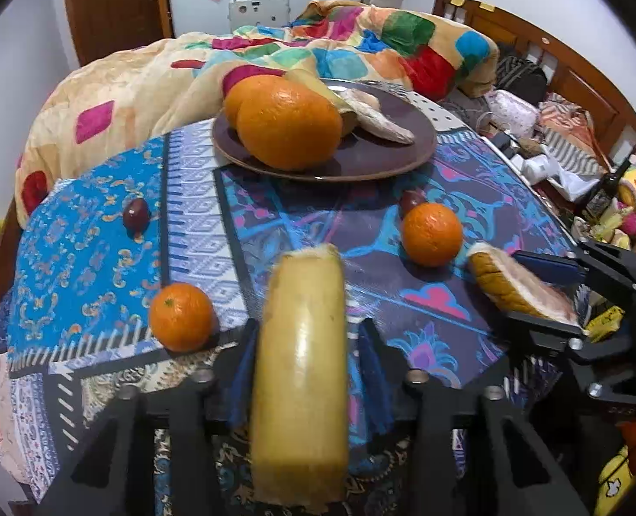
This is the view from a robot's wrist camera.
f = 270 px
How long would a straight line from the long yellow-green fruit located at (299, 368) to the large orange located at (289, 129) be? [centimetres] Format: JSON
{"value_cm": 11.9}

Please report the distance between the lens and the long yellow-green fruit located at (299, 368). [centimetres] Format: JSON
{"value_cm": 8.4}

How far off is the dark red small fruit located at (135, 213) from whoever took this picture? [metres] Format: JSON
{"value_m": 0.150}

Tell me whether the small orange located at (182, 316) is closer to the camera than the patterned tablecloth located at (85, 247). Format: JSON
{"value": true}

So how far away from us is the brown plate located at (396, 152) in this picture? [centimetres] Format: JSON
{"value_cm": 19.5}

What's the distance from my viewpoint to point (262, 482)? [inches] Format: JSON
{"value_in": 2.5}

